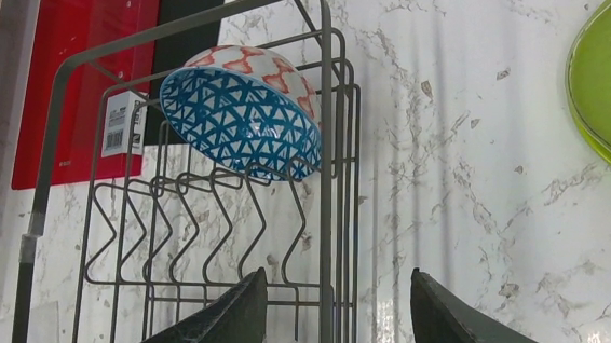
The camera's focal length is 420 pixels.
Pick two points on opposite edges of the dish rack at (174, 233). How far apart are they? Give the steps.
Real size ≈ 25.4 cm
Opposite edges: (30, 225), (357, 232)
Apparent size = √((357 − 30)² + (232 − 225)²) = 327 px
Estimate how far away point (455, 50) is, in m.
0.321
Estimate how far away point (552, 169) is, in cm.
28.0
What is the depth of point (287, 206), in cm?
36.4
